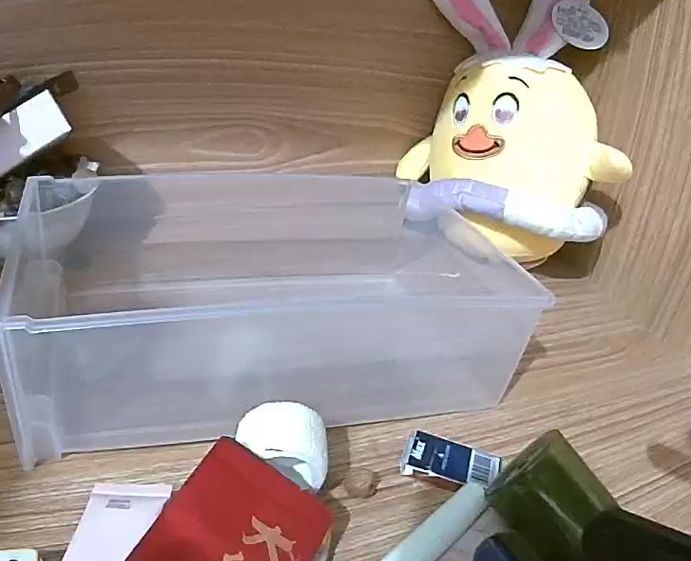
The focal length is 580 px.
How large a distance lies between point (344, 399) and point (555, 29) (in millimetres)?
386

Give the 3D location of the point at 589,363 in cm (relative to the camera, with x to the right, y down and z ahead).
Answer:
(17.5, 5.2, 38.5)

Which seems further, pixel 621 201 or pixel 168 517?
pixel 621 201

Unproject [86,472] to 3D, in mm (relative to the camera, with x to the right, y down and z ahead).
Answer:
(-111, 82, 223)

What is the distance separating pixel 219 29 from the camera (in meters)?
0.423

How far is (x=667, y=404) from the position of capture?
0.362 meters

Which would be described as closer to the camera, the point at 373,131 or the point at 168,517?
the point at 168,517

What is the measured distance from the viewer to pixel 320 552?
7.96 inches

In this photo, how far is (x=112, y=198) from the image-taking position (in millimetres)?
329

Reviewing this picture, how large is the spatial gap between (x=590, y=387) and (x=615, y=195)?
207 millimetres

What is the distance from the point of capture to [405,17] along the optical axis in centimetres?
48.4

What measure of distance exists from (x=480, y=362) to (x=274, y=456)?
12.6 cm

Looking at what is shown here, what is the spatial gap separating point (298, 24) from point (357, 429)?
0.333m

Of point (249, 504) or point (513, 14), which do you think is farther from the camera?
point (513, 14)

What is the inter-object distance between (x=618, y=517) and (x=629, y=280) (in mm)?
390

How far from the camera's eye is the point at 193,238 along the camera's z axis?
36.4cm

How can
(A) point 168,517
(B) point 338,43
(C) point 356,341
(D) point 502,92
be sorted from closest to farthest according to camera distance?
1. (A) point 168,517
2. (C) point 356,341
3. (D) point 502,92
4. (B) point 338,43

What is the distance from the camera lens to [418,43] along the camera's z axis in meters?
0.502

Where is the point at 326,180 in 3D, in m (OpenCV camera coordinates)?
(-0.011, -0.066, 0.381)

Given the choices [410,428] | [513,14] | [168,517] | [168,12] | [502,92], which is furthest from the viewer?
[513,14]

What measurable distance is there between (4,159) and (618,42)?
49.7 cm

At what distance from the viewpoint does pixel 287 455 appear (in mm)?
216

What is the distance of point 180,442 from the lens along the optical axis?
25.0 centimetres
